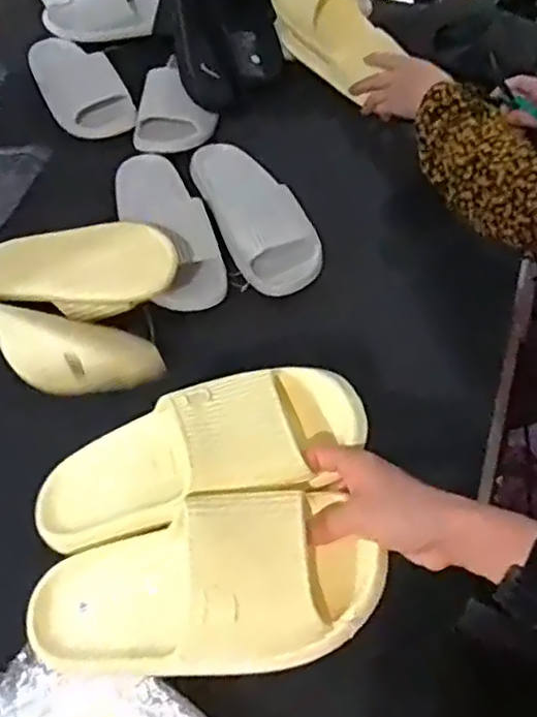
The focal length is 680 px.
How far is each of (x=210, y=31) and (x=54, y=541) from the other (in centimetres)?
78.0

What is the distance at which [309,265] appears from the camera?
2.655ft

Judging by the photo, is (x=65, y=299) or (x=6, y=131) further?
(x=6, y=131)

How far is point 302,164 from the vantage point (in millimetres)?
906

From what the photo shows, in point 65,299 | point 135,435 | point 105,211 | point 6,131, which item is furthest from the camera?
point 6,131

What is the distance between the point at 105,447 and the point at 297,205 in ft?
1.395

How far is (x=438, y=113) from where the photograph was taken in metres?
0.826

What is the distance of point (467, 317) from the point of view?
791mm

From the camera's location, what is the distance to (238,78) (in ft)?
3.217

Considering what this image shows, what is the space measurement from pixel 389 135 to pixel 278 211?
0.244m

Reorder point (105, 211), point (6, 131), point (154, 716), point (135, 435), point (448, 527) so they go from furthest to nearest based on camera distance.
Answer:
1. point (6, 131)
2. point (105, 211)
3. point (135, 435)
4. point (154, 716)
5. point (448, 527)

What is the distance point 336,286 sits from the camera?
81.3 centimetres

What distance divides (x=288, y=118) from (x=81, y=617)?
28.15 inches

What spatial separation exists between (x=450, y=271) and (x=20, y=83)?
2.311ft

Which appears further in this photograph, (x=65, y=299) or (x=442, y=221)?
(x=442, y=221)

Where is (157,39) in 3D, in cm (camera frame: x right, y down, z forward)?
(-16.6, -47.6, 99.7)

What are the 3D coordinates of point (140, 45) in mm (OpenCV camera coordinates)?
(-192, -471, 1006)

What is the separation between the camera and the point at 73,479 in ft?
1.848

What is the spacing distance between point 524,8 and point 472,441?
77.1cm

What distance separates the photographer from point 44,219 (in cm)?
83.7

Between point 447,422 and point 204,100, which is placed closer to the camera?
point 447,422

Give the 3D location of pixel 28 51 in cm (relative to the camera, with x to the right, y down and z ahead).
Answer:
(-38.8, -49.6, 107.5)

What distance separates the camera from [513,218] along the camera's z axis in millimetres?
723
